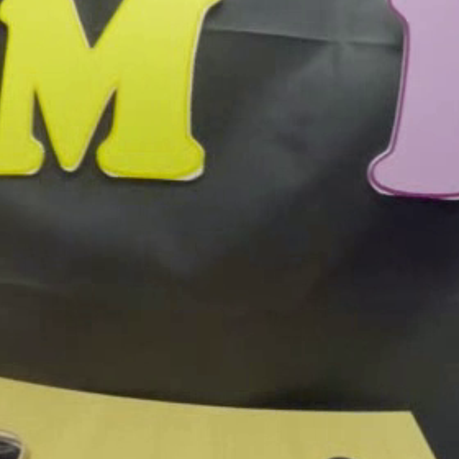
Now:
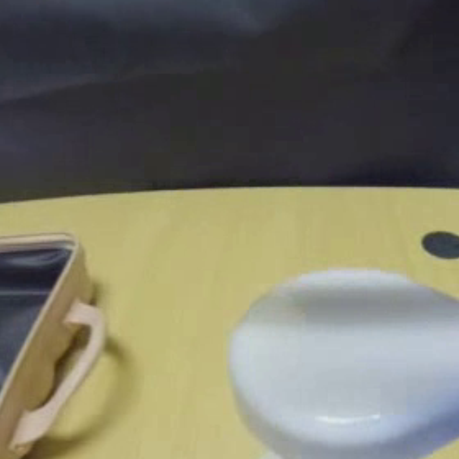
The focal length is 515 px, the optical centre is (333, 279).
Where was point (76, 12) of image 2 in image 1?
[28, 212]
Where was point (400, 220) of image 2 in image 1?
[304, 444]
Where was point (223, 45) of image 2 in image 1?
[158, 274]
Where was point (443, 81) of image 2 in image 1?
[351, 316]
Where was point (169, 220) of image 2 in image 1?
[100, 426]
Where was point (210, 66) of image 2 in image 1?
[145, 291]
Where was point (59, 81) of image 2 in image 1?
[10, 280]
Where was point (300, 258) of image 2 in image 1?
out of view
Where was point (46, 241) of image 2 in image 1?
out of view
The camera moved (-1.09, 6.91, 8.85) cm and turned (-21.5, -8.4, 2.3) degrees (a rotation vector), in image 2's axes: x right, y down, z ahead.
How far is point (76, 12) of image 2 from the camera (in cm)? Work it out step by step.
In image 1: (28, 212)
Lens distortion: too large to triangulate
Depth by eye ≈ 48.8 cm
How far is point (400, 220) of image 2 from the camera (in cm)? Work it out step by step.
In image 1: (304, 444)
Lens distortion: too large to triangulate
Depth by eye ≈ 62.7 cm
